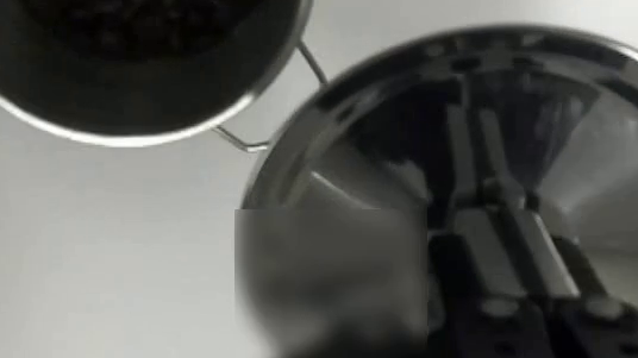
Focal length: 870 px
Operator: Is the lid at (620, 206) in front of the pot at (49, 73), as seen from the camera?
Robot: Yes
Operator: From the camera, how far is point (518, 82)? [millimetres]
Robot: Around 174 millimetres
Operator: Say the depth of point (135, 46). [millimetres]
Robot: Around 271 millimetres
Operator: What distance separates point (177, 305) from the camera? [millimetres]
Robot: Around 351 millimetres
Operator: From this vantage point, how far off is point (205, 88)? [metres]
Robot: Around 0.253 metres
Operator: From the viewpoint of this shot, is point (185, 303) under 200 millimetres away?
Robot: No
